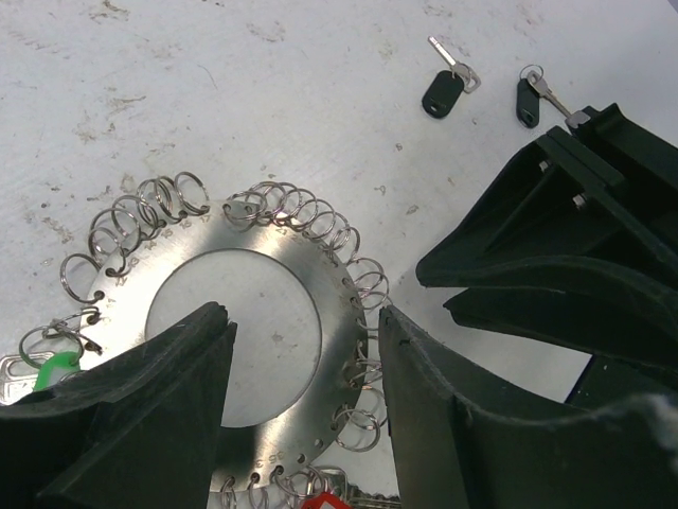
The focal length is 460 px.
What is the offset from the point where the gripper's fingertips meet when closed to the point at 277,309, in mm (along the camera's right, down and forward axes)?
(-20, 9, 86)

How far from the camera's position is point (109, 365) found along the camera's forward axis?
0.09 metres

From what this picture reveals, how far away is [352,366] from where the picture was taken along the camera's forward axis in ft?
0.79

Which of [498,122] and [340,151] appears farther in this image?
[498,122]

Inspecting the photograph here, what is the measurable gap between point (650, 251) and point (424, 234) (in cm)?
16.3

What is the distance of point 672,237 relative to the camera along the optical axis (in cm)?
14.3

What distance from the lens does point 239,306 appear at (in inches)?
8.94

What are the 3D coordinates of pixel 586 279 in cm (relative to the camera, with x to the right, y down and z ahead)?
(7.8, 0.8, 14.8)

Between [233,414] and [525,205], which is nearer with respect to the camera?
[525,205]

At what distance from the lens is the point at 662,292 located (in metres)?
0.12

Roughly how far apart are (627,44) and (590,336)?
0.43 m

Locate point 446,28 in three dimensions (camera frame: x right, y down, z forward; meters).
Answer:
(0.084, -0.179, 0.367)

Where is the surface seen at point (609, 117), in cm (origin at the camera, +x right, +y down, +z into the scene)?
(9.8, -5.0, 17.0)

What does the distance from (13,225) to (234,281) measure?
0.10 metres

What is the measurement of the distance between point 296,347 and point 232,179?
0.315 ft

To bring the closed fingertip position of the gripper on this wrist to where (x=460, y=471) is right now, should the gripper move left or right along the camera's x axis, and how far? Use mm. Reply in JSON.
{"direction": "right", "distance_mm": 28}

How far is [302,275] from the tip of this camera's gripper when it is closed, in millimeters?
98

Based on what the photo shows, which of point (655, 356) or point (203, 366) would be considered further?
point (655, 356)

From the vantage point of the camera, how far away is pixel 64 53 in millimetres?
230

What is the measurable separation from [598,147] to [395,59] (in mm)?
192

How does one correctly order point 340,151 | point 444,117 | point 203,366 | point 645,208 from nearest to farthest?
1. point 203,366
2. point 645,208
3. point 340,151
4. point 444,117

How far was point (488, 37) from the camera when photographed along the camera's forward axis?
0.39 meters

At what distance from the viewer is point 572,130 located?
0.581 ft

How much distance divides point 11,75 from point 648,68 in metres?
0.56

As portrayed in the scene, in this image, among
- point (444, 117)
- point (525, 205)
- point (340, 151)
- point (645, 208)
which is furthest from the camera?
point (444, 117)

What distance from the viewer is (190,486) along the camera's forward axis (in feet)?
0.33

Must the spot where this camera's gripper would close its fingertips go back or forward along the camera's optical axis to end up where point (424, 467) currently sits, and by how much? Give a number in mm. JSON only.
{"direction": "back", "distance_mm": 67}
